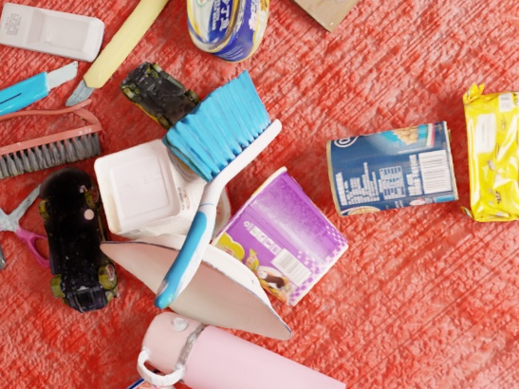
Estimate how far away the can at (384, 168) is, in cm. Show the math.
Opposite edges: (328, 177), (452, 159)
Actual span ≈ 11.7 cm
Apparent span = √((452 - 328)² + (177 - 159)²) = 125 px
Focal length ≈ 870 px
Depth = focal length · actual span / apparent span = 870 · 11.7 / 125 = 81.4 cm
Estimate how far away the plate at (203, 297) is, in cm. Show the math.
Opposite edges: (100, 248), (275, 311)
Actual span ≈ 17.6 cm
Apparent span = √((275 - 100)² + (311 - 248)²) = 186 px
Depth = focal length · actual span / apparent span = 870 · 17.6 / 186 = 82.3 cm
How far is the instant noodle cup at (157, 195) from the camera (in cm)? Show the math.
Opposite edges: (97, 182), (207, 182)
Actual span ≈ 11.0 cm
Apparent span = 207 - 97 = 110 px
Depth = focal length · actual span / apparent span = 870 · 11.0 / 110 = 87.0 cm
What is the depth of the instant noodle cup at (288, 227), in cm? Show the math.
Opposite edges: (245, 202), (326, 273)
Actual span ≈ 10.4 cm
Apparent span = √((326 - 245)² + (273 - 202)²) = 108 px
Depth = focal length · actual span / apparent span = 870 · 10.4 / 108 = 83.8 cm
